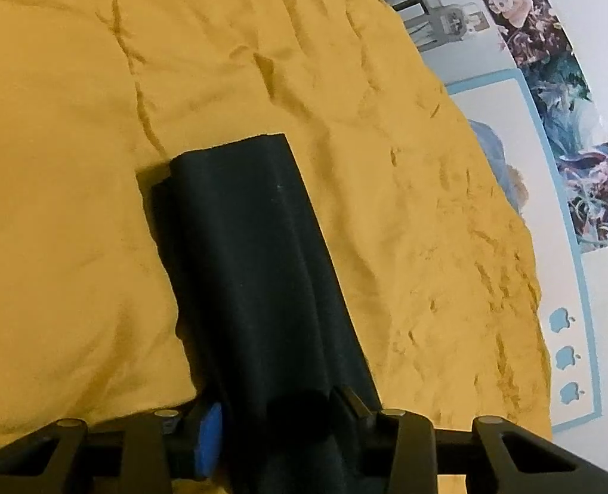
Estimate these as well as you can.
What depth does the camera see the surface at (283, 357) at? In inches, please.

~5.3 inches

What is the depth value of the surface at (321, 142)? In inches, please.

~10.1 inches

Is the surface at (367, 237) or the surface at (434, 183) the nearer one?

The surface at (367, 237)

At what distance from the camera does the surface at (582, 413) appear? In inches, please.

~59.3 inches

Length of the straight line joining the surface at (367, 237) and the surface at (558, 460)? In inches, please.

~8.2 inches

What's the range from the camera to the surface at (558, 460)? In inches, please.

~2.8 inches

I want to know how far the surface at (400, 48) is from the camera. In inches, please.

~21.2 inches

